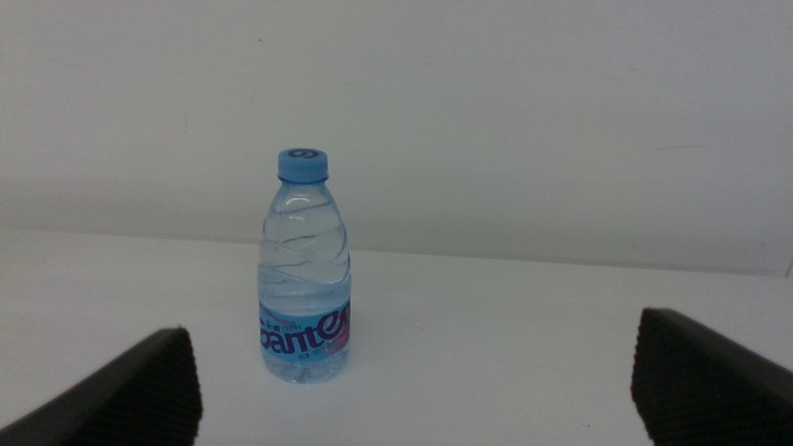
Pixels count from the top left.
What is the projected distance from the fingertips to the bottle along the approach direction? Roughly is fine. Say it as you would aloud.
Twenty-three centimetres.
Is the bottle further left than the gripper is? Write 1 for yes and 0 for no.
1
